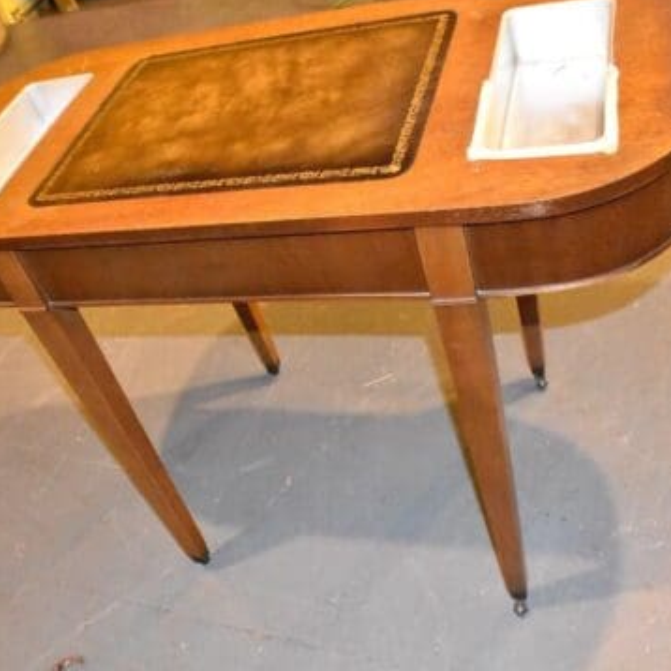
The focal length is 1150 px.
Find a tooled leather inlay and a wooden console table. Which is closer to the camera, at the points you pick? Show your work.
Tooled leather inlay: at (261, 115), depth: about 158.7 cm
Wooden console table: at (323, 193), depth: about 138.7 cm
Compare the depths: 138.7 < 158.7
Answer: wooden console table
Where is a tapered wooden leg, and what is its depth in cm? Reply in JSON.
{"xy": [477, 396], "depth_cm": 149.7}
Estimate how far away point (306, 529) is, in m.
2.064
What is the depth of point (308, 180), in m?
1.417
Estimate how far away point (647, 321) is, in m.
2.208
